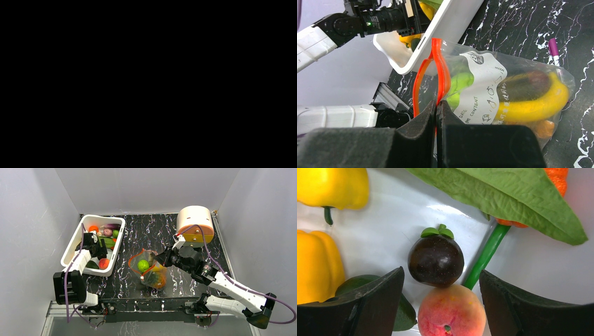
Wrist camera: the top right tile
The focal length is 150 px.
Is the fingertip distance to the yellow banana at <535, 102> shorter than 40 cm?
yes
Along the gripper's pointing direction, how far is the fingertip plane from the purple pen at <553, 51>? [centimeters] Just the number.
17.6
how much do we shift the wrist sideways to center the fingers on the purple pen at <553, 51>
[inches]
right by 9.6
